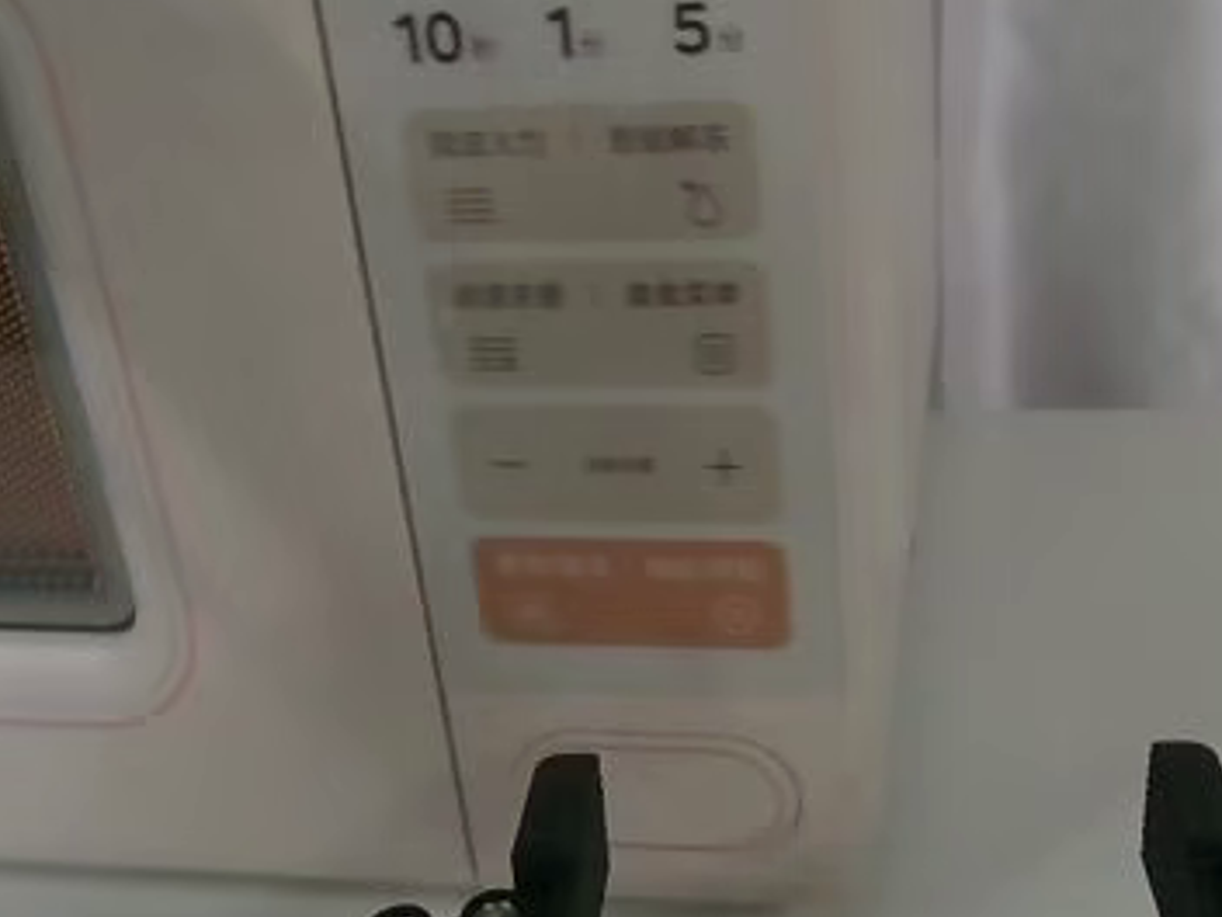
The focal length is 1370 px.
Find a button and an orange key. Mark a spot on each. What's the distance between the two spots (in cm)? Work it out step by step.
Button: at (664, 793), depth ≈ 27.0 cm
Orange key: at (630, 595), depth ≈ 25.2 cm
Difference in the image plane ≈ 4.3 cm
Depth difference = 27.0 - 25.2 = 1.8 cm
Total distance = √(difference in the image plane² + depth difference²) = √(4.3² + 1.8²) = 4.7 cm
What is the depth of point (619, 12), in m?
0.21
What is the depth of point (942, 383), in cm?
61.0
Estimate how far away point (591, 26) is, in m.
0.21
